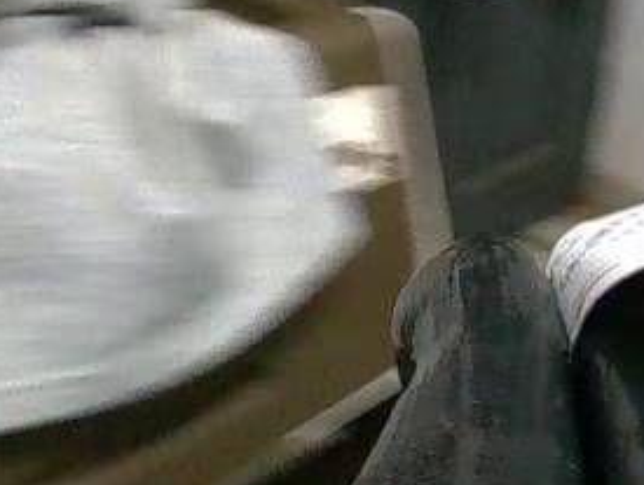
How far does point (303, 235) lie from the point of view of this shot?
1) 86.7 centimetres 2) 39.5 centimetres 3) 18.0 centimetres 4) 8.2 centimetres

2)

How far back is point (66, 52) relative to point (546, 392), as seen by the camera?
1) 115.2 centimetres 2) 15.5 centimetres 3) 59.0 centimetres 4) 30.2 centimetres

4)

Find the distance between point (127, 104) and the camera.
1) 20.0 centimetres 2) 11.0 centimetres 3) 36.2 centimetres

3)

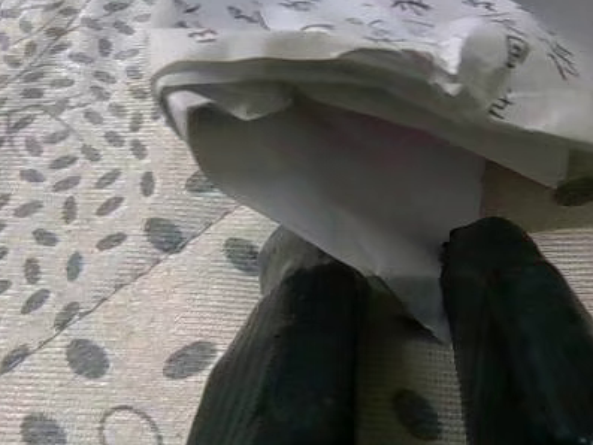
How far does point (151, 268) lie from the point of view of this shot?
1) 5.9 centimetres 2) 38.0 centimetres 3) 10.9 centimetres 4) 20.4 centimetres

3)

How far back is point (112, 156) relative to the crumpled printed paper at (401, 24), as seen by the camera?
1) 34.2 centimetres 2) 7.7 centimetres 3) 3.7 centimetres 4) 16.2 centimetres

3)

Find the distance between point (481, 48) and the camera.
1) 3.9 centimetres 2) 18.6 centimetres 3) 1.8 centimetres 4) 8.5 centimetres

4)

